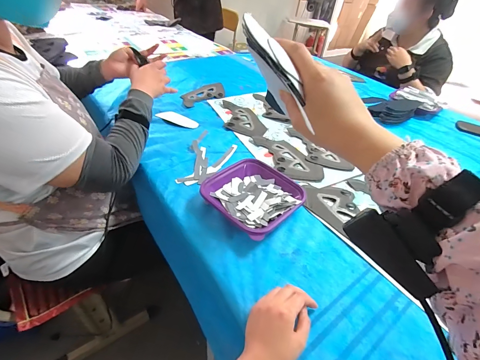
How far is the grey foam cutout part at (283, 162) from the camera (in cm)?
68.5
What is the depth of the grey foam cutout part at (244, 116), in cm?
80.8
